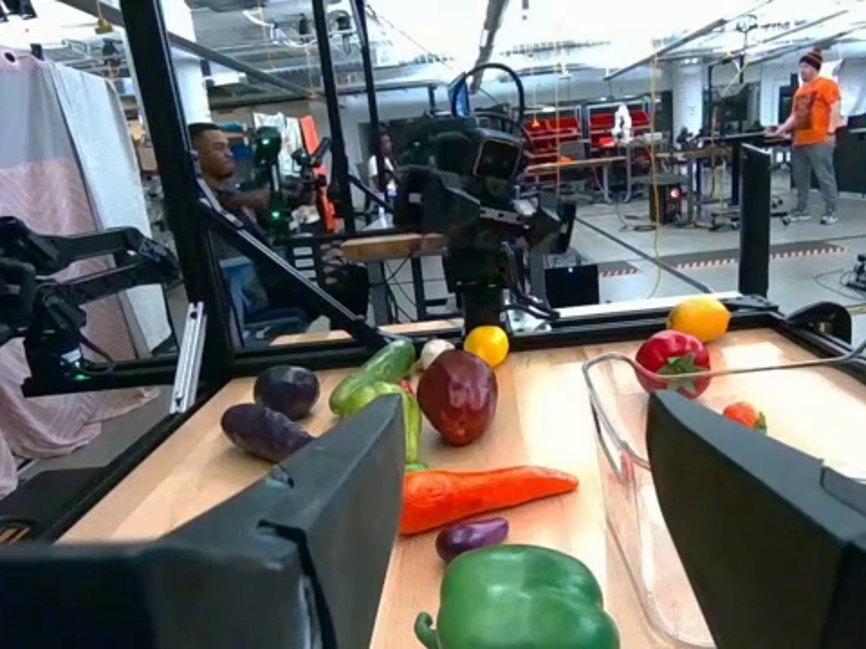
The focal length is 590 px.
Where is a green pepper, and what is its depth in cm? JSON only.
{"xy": [520, 588], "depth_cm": 24.9}
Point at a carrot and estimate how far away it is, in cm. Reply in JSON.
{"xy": [448, 496], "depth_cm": 40.4}
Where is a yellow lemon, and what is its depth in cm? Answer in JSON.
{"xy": [488, 341], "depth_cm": 72.2}
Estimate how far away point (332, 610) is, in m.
0.069
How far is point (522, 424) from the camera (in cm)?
56.9
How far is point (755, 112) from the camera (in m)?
4.684
